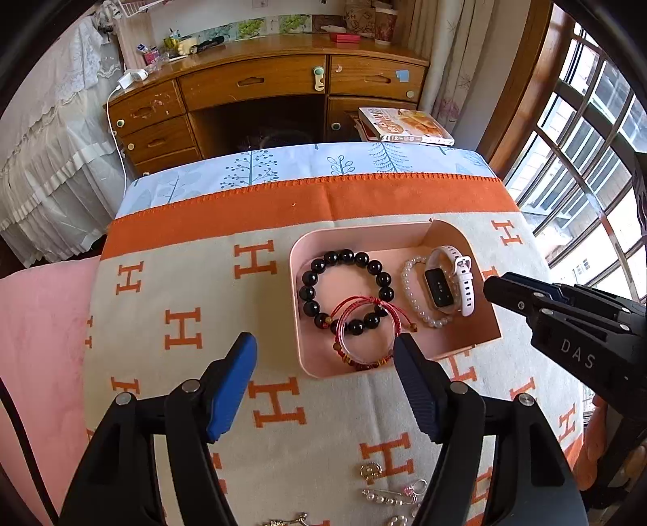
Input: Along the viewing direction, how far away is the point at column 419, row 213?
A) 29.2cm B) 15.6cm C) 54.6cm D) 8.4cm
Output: A
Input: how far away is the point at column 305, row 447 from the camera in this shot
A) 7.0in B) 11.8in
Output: A
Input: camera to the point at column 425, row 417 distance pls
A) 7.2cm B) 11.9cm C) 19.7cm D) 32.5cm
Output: A
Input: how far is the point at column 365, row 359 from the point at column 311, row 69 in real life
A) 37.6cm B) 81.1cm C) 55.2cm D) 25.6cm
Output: B
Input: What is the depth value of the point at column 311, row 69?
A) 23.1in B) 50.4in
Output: A
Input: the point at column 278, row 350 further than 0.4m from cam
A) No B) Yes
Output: A
